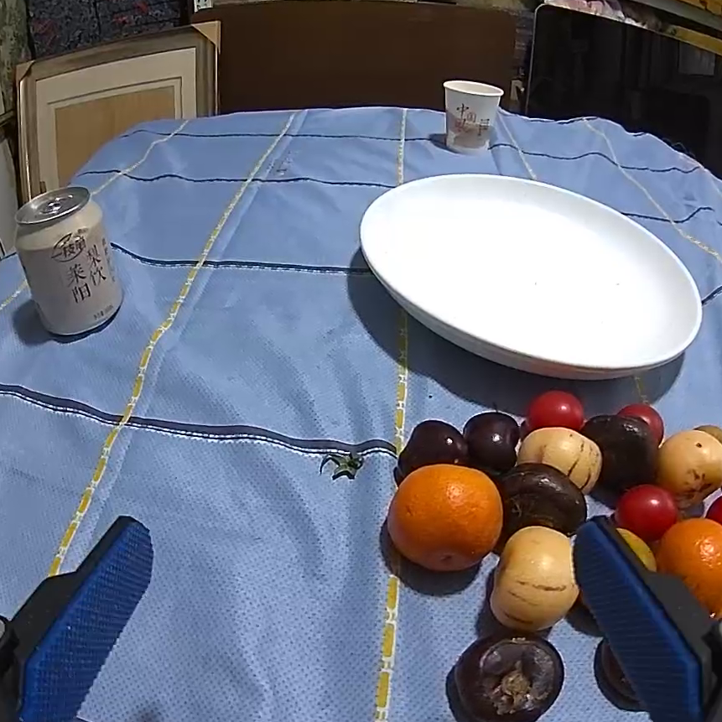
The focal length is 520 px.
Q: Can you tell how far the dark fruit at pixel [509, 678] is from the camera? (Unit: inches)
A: 6
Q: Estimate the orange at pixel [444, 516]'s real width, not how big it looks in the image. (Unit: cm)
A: 5
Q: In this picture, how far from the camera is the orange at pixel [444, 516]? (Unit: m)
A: 0.19
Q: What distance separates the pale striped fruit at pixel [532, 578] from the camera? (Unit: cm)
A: 17
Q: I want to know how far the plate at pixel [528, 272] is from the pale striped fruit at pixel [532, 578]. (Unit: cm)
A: 26
